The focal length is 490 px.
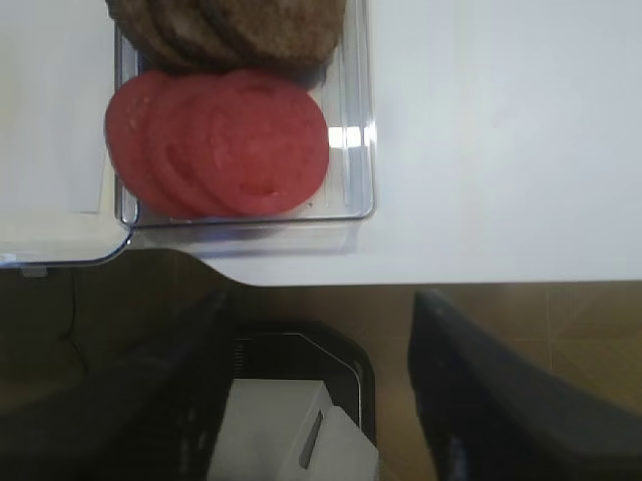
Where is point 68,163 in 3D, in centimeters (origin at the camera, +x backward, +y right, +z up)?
(-30.7, -15.9, 3.8)

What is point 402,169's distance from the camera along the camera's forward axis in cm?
28.9

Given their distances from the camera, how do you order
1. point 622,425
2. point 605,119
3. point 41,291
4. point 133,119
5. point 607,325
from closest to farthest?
1. point 622,425
2. point 133,119
3. point 605,119
4. point 607,325
5. point 41,291

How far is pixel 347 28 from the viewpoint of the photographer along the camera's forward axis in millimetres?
297

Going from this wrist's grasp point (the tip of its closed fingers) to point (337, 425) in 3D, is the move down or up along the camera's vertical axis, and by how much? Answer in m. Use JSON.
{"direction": "down", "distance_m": 0.363}

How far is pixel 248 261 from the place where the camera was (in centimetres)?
29.4

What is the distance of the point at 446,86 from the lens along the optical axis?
0.952 ft

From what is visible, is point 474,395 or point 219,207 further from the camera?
point 219,207

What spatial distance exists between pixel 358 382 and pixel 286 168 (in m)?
0.91

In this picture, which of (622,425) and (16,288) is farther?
(16,288)

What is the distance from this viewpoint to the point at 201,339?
9.3cm

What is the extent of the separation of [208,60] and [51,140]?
0.407 ft

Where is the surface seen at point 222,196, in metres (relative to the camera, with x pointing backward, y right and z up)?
(-0.255, -0.053, 0.015)

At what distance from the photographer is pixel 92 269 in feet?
4.04

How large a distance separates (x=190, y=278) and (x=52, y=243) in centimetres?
93.1

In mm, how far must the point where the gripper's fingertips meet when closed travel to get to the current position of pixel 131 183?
166

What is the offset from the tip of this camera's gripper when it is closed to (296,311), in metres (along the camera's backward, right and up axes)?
(-1.086, -0.067, -0.187)

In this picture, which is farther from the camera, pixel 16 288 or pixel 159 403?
pixel 16 288

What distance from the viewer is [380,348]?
118.4 centimetres

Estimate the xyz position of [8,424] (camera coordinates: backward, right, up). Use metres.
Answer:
(-0.060, -0.039, -0.024)

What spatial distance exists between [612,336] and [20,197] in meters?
1.22

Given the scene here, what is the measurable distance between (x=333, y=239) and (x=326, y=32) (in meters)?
0.12

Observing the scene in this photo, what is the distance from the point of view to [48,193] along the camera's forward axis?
307mm

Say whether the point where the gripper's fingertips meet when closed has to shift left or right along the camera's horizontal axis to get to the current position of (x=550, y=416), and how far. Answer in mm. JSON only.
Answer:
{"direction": "right", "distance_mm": 30}

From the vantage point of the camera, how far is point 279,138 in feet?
0.90

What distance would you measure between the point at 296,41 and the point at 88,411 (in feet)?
0.78

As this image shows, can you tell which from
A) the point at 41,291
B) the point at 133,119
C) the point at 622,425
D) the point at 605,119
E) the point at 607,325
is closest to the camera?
the point at 622,425
